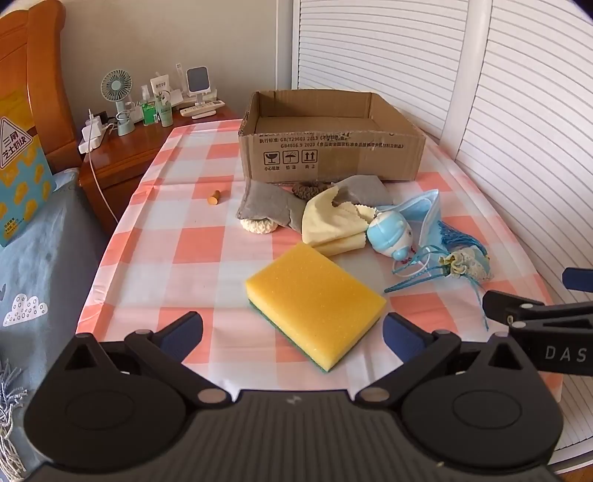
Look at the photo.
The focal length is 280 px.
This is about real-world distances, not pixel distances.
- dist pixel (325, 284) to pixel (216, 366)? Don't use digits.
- one hundred eleven millimetres
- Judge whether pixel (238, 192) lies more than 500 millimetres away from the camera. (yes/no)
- no
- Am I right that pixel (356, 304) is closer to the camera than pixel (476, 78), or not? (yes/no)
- yes
